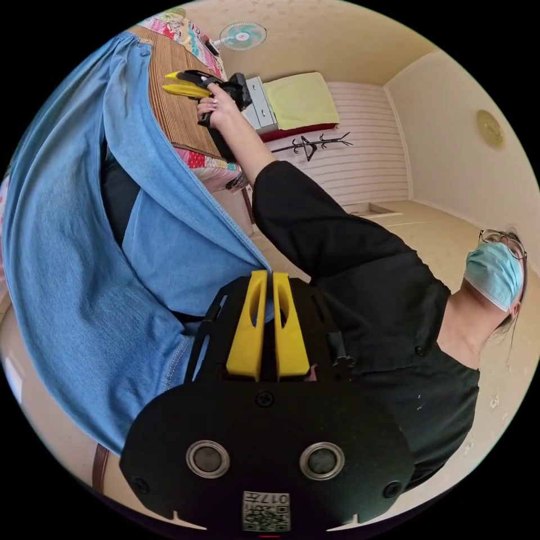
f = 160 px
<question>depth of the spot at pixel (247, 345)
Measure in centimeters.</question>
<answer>7.0 centimetres.</answer>
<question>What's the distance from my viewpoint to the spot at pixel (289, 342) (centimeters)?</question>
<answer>7.1 centimetres.</answer>
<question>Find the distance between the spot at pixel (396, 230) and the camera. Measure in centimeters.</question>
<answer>108.7 centimetres.</answer>
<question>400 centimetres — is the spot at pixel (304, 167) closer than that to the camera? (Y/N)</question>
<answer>Y.</answer>
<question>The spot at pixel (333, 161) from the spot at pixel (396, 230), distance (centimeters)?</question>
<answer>148.6 centimetres.</answer>
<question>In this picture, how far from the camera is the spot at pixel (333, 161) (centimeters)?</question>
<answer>184.6 centimetres.</answer>
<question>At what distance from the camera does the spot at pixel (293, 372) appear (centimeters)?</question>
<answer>6.0 centimetres.</answer>
